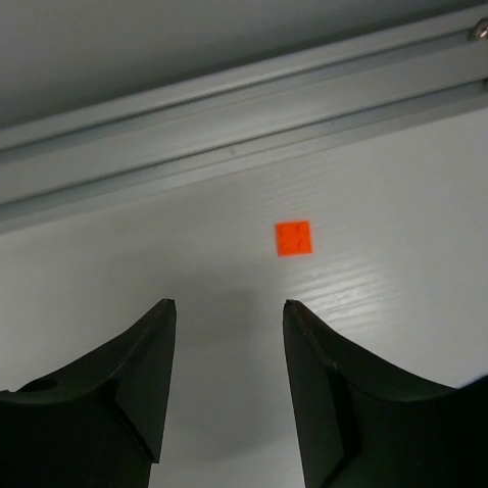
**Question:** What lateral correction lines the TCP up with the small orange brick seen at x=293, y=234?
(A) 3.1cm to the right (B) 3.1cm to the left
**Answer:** A

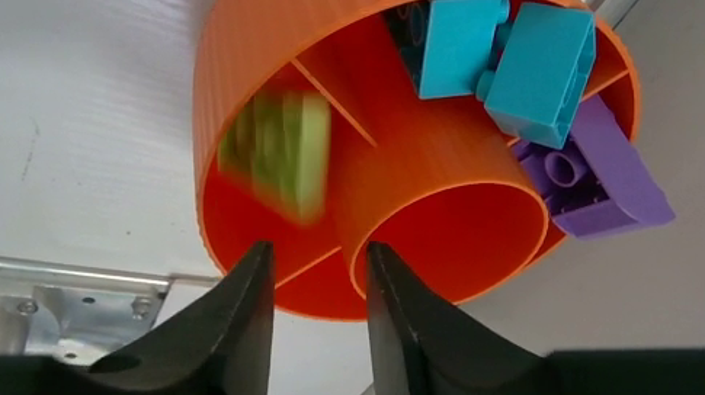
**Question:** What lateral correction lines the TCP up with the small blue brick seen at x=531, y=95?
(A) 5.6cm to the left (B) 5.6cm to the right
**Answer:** B

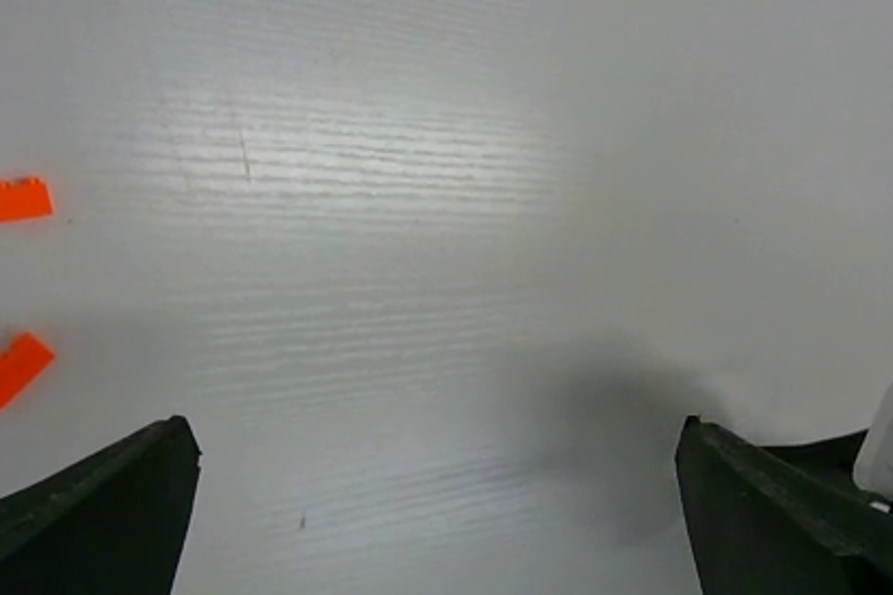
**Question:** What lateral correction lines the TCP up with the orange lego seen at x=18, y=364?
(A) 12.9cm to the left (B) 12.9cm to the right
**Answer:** A

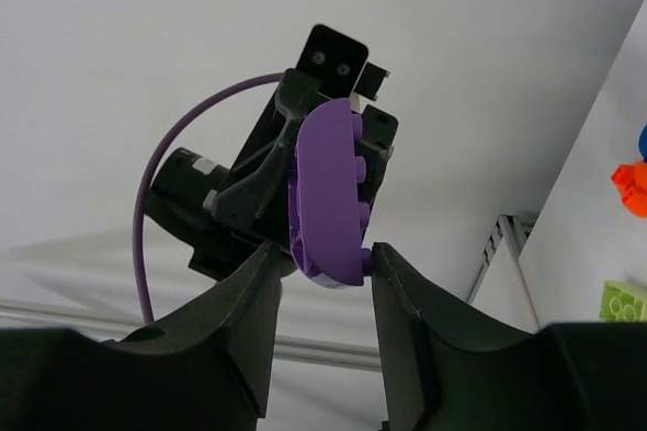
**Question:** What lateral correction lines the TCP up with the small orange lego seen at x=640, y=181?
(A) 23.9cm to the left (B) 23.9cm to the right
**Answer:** B

